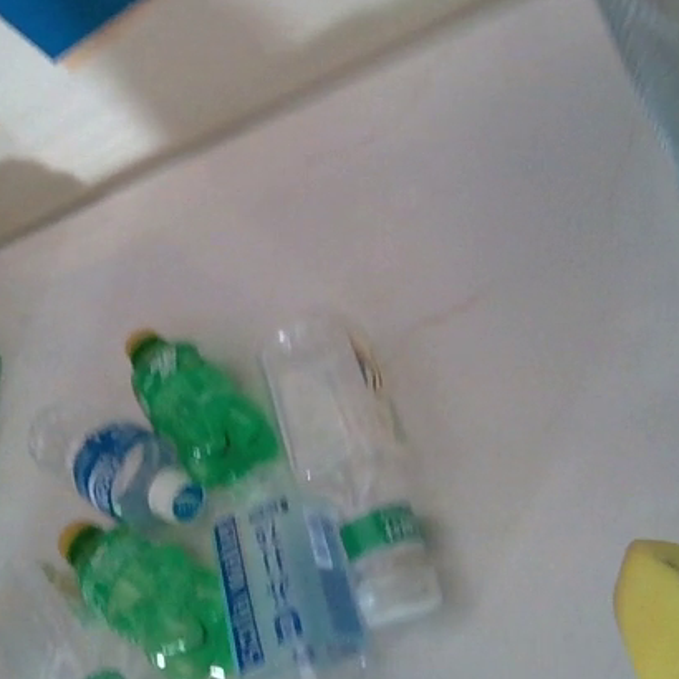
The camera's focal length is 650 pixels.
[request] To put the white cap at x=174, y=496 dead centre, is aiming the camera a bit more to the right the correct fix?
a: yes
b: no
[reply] b: no
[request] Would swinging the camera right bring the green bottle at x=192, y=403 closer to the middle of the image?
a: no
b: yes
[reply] a: no
